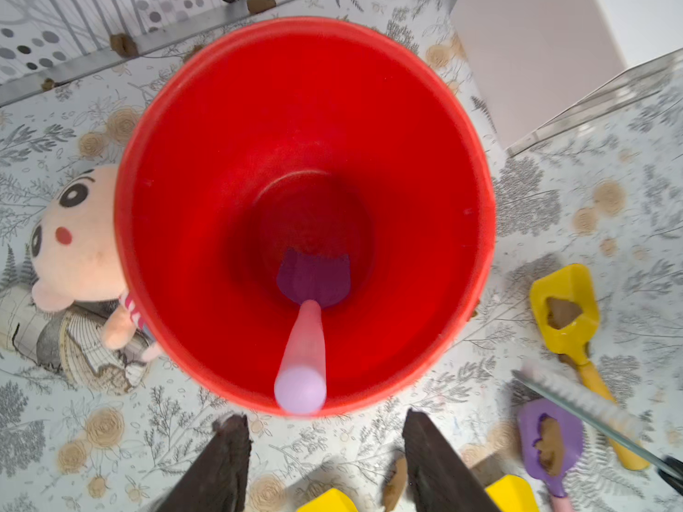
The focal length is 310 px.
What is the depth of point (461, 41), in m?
0.387
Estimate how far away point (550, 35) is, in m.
0.279
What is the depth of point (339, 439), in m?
0.341
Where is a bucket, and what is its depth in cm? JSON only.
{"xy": [209, 138], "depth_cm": 20.8}
